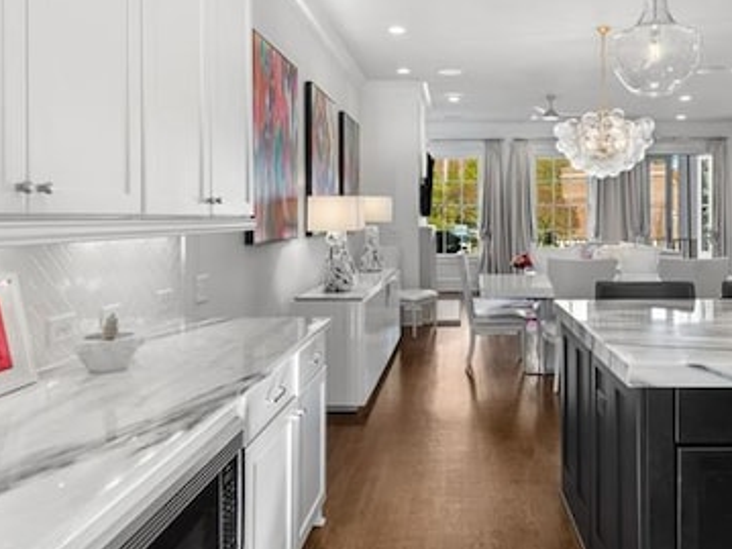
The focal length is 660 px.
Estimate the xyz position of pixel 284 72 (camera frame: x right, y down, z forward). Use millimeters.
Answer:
(-490, -1250, 4096)

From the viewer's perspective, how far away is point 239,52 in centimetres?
265

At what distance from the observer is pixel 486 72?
659 cm

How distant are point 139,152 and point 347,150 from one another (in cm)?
434

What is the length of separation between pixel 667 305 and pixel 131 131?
2.26 metres

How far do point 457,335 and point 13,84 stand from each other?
6.27 metres

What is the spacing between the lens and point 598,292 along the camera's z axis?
122 inches

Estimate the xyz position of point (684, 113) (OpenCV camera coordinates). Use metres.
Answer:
(4.74, -2.39, 9.16)

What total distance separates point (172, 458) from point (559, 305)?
1949 millimetres

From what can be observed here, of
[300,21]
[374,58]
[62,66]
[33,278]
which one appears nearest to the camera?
[62,66]

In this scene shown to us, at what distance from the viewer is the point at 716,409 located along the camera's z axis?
5.66ft

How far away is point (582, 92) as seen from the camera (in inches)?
295

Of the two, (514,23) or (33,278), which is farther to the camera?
(514,23)

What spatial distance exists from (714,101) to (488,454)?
6665 millimetres

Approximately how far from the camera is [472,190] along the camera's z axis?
418 inches

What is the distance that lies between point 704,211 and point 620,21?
6536 mm

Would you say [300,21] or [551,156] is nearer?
[300,21]

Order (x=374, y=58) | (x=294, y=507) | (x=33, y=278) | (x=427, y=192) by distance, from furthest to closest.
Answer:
(x=427, y=192), (x=374, y=58), (x=294, y=507), (x=33, y=278)

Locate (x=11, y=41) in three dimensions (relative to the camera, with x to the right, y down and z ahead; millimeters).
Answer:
(-682, -458, 1366)

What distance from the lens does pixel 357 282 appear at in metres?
5.28

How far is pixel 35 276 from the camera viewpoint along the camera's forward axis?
1.97 m

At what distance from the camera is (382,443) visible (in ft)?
13.3

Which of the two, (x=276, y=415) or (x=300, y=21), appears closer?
(x=276, y=415)
